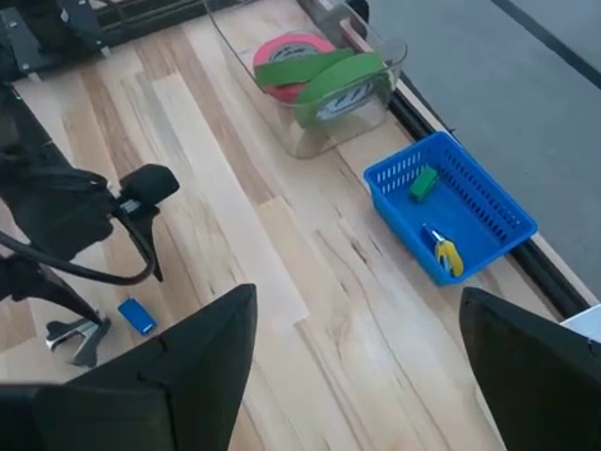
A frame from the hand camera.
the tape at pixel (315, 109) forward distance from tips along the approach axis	39.3 cm
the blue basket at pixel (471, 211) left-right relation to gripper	right
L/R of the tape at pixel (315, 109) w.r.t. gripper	left
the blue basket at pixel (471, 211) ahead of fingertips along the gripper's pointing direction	36.2 cm
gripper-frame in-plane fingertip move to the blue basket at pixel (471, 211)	right by 16.2 cm, down by 9.1 cm
